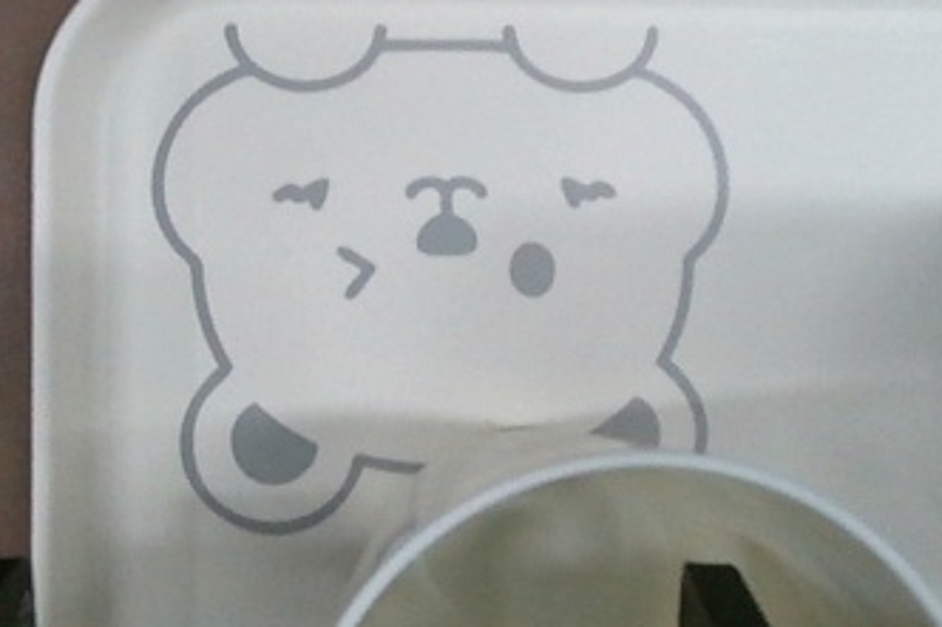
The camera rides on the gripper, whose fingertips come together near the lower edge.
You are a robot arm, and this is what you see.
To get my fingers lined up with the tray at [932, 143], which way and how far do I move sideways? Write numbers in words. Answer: one hundred five millimetres to the right
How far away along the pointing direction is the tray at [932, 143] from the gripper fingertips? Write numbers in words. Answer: forty-eight millimetres
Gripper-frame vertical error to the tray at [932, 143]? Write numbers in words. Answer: seventy millimetres up
